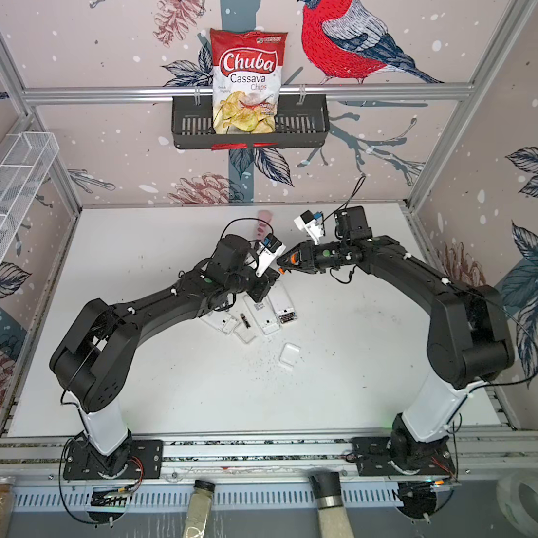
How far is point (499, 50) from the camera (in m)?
0.852
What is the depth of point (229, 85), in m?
0.861
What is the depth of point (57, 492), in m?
0.709
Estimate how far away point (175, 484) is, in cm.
72.0
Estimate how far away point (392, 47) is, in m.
0.894
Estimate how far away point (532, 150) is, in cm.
77.0
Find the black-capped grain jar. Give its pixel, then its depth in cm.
(323, 481), 68.1 cm
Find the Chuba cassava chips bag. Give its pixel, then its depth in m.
(247, 67), 0.841 m
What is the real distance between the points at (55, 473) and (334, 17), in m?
1.184
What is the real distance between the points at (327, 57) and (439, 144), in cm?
46.4
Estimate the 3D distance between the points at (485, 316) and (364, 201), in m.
0.830
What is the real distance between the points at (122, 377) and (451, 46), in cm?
104.6
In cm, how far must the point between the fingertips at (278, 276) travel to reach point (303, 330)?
18.3
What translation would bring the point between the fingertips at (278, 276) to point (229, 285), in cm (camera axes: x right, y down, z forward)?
-12.1, 0.3, -13.9
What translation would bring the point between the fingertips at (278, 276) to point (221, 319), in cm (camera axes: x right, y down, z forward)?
-14.0, 12.5, 8.2
